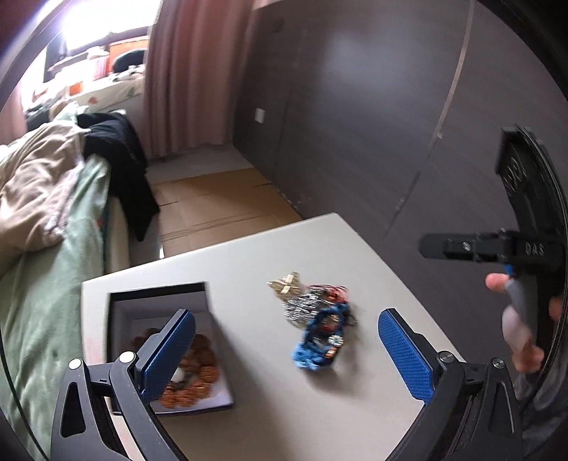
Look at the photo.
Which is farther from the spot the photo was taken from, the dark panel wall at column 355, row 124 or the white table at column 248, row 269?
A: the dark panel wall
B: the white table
A: the dark panel wall
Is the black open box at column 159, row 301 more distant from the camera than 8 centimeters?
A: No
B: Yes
B: Yes
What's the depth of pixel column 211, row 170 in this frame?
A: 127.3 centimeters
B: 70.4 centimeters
A: 127.3 centimeters
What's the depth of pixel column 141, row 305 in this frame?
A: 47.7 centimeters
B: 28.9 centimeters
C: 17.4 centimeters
C: 17.4 centimeters
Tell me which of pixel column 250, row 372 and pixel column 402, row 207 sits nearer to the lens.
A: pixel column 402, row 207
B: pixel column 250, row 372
B: pixel column 250, row 372
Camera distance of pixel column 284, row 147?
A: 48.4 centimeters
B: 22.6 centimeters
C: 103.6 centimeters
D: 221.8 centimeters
C: 103.6 centimeters
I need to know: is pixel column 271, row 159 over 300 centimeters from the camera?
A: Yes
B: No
B: No
